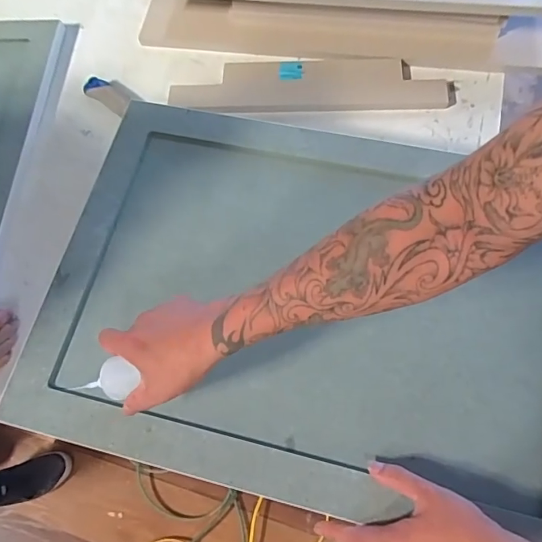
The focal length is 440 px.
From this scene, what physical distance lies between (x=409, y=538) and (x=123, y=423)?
323 mm

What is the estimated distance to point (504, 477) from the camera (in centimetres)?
47.4

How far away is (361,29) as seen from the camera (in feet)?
2.66

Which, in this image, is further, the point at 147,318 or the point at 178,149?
the point at 178,149

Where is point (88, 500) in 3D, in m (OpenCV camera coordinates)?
(-0.525, 0.660, 1.277)

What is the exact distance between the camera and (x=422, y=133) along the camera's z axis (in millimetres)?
767

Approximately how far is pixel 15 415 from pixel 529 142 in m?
0.57

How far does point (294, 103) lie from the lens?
769 mm

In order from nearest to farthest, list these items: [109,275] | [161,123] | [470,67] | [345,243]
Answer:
[345,243] < [109,275] < [161,123] < [470,67]

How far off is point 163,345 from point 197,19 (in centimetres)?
68.9

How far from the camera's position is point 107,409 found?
1.688ft

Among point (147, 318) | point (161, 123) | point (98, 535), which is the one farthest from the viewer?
point (98, 535)

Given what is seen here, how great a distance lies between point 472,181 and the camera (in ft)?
0.97

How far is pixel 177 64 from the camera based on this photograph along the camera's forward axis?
83.2 centimetres

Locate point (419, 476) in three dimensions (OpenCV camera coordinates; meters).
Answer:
(0.153, 0.212, 0.457)

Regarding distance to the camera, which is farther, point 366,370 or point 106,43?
point 106,43

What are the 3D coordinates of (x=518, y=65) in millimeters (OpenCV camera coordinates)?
(442, -368, 792)

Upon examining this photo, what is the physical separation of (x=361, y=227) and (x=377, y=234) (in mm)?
17

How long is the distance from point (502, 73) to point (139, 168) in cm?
65.9

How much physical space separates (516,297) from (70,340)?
21.67 inches

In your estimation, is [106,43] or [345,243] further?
[106,43]

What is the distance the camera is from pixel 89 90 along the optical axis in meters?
0.81

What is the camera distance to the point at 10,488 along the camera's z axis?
122.9cm
